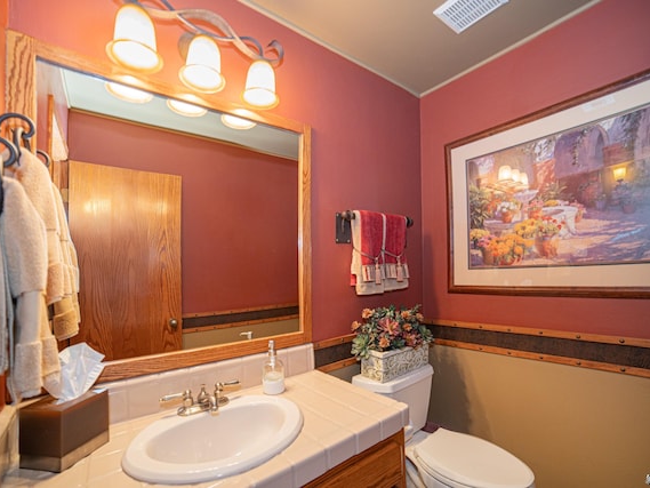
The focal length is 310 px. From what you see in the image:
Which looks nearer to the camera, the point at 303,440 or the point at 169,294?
the point at 303,440

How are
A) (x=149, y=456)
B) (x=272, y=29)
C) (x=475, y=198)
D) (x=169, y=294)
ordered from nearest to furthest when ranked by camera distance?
(x=149, y=456)
(x=169, y=294)
(x=272, y=29)
(x=475, y=198)

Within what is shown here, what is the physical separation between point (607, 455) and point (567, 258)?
2.68 feet

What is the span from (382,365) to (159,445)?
898 millimetres

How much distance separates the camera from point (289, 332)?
1.35 metres

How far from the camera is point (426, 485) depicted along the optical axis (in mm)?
1233

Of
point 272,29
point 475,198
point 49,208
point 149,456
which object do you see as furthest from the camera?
point 475,198

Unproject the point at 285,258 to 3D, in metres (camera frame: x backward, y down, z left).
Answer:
(-1.39, 0.07, 0.18)

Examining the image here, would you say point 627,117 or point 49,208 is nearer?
point 49,208

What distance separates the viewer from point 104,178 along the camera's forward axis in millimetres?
1000

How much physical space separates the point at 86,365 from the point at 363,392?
0.86m

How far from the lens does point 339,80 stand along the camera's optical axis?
1.59 m

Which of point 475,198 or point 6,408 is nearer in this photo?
point 6,408

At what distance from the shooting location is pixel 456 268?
181cm

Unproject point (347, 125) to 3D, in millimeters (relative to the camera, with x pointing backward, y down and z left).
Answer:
(-1613, -617, -119)

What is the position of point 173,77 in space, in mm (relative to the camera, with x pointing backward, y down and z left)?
(-1107, -596, 543)

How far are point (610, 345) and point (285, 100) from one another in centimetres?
173

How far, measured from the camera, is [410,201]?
193 cm

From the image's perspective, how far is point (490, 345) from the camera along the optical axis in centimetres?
165

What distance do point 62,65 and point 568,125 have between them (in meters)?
1.95

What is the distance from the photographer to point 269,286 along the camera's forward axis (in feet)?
4.46

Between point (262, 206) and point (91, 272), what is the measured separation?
0.65m

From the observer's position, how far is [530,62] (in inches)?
60.8
